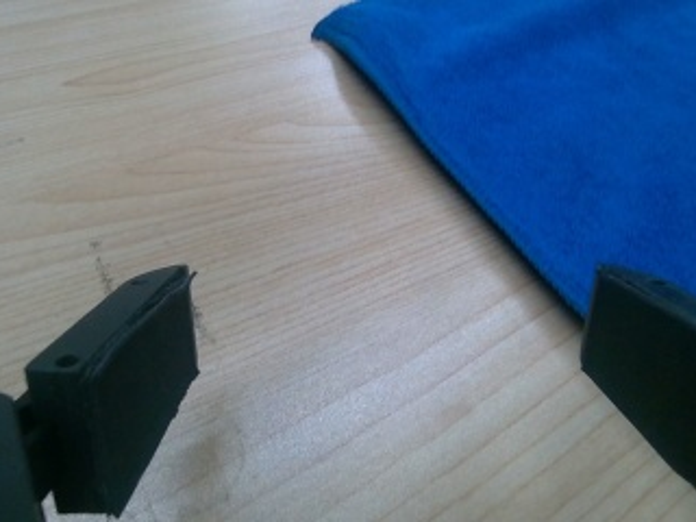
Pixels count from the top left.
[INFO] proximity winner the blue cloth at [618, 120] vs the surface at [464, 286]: The surface at [464, 286]
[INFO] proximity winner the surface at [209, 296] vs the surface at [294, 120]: The surface at [209, 296]
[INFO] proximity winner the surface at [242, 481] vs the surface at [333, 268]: The surface at [242, 481]
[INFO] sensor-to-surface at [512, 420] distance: 13.3 cm
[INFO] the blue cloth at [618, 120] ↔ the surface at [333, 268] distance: 15.3 cm
